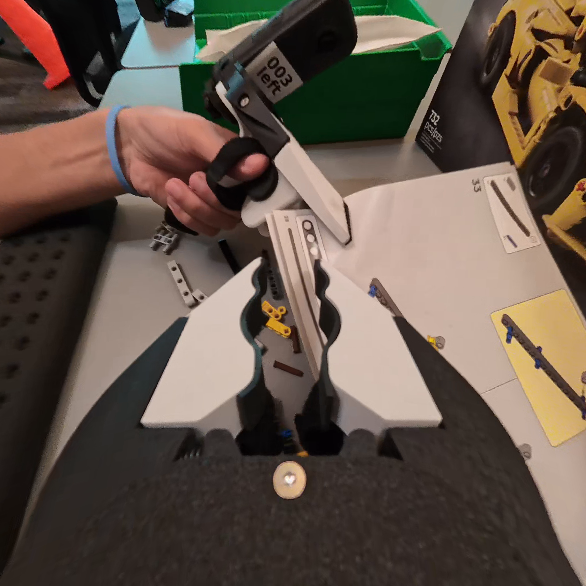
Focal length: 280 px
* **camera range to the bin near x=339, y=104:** 12.6 inches.
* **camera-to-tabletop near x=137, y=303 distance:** 10.2 inches.
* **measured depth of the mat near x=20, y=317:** 9.0 inches.
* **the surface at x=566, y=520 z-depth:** 6.5 inches.
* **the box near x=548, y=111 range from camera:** 8.5 inches.
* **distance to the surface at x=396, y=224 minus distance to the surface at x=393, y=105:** -6.6 inches.
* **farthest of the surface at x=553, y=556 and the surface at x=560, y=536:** The surface at x=560, y=536.
